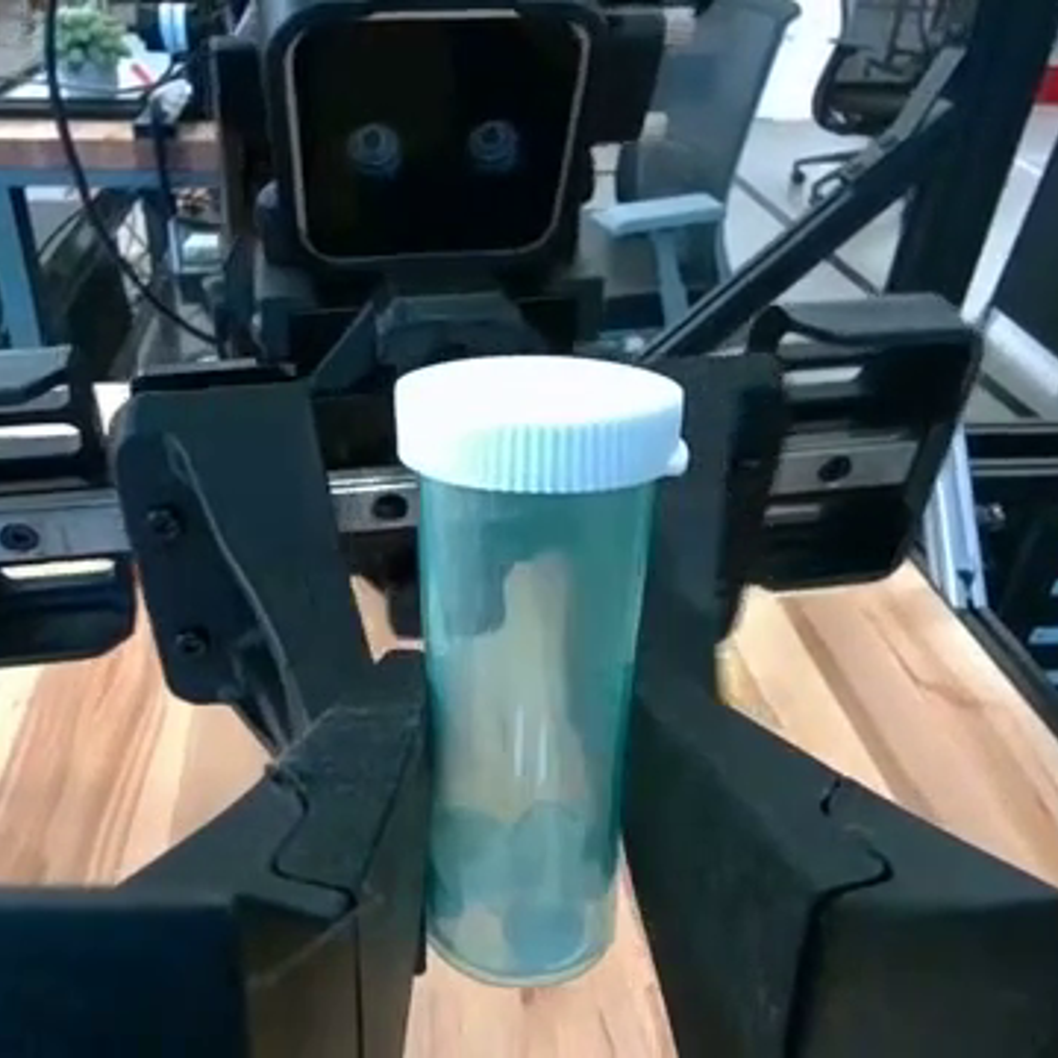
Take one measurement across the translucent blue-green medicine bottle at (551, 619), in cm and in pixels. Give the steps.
Real size ≈ 6.5 cm
Endpoints: (535, 358), (574, 974)
Apparent size = √((574 − 535)² + (974 − 358)²) = 617 px
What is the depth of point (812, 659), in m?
0.478
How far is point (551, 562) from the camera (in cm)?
8.6
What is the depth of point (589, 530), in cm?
8.5
